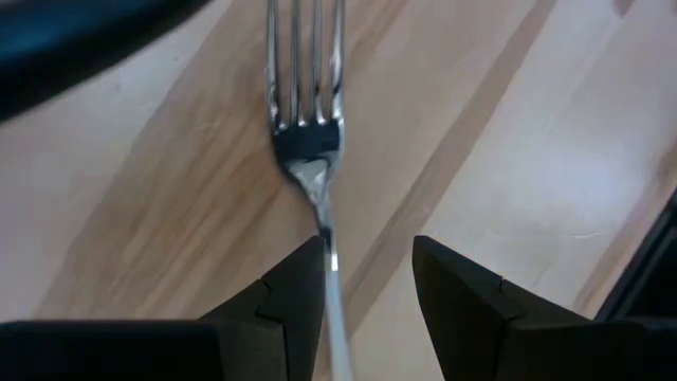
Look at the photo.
What is the depth value of the tines at [316, 64]? Answer in millimetres. Just the number.
Answer:
125
Compute the depth of the point at [33, 94] in camera coordinates. Answer in millimetres. Just the number.
Answer:
100
Quick one: depth of the point at [394, 206]? Answer in millimetres. Just the number.
Answer:
146
In this photo, does the point at [496, 355] lie less than 100 mm from the point the shot was taken from?
Answer:
Yes.
distance from camera to the point at [315, 257]? Answer in millimetres. Just the number.
Answer:
87
Ranking the point at [339, 194] and the point at [592, 171] by distance from the camera, which comes out farther?
Answer:
point at [592, 171]
